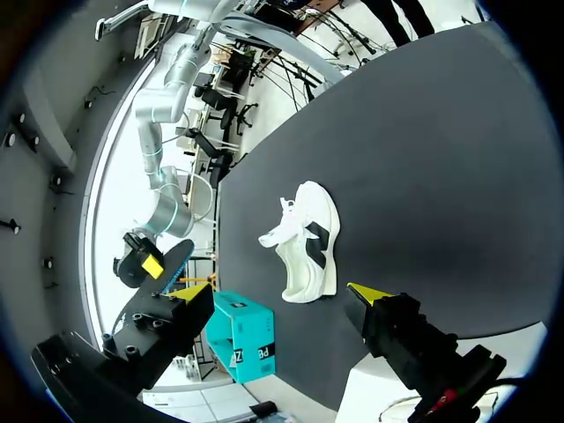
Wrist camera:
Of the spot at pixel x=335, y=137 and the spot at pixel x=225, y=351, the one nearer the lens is the spot at pixel x=335, y=137.
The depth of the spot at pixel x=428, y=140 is 251 millimeters.
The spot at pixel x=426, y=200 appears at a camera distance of 260 millimeters.
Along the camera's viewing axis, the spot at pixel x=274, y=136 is 707 millimeters out.
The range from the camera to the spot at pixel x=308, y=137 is 539 millimeters.
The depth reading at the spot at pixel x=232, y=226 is 960 millimeters.
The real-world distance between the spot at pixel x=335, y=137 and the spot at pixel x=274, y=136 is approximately 327 millimeters.
